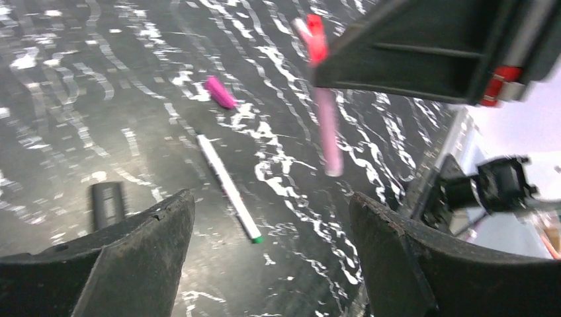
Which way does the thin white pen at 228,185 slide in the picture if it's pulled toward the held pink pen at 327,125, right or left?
right
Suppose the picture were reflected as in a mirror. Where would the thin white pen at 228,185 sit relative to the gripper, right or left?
right
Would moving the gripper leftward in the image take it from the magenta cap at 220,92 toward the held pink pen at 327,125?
no
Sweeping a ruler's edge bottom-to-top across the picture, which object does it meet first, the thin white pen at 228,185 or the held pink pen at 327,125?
the thin white pen
